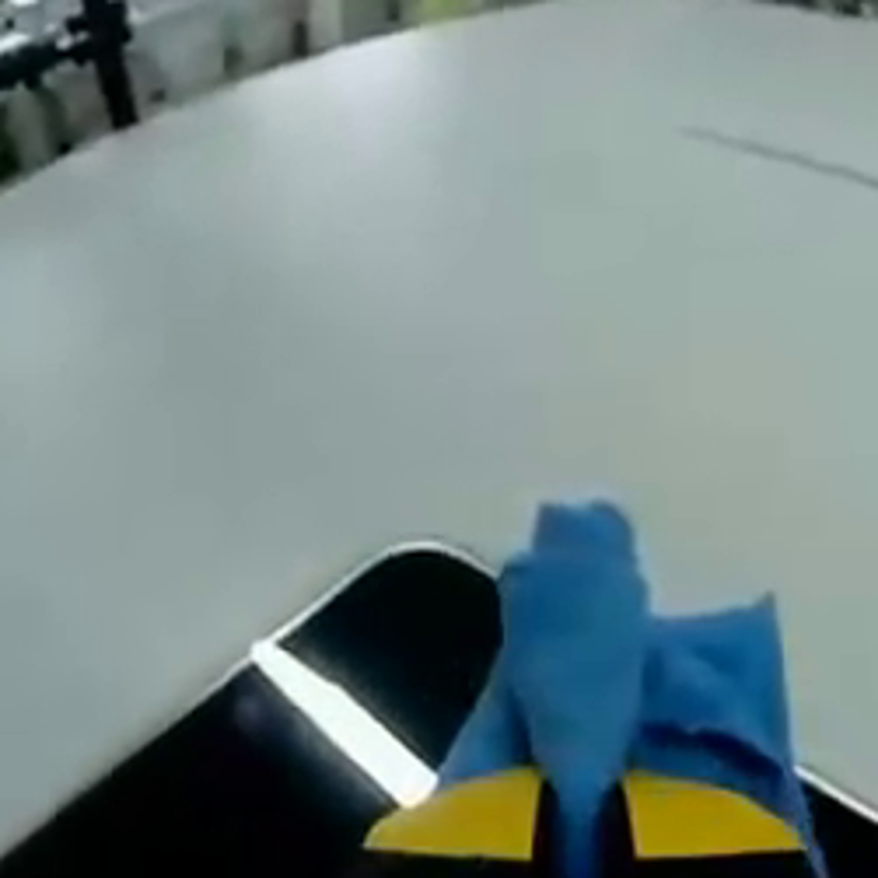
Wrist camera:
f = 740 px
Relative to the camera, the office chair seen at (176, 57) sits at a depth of 3.613 m.
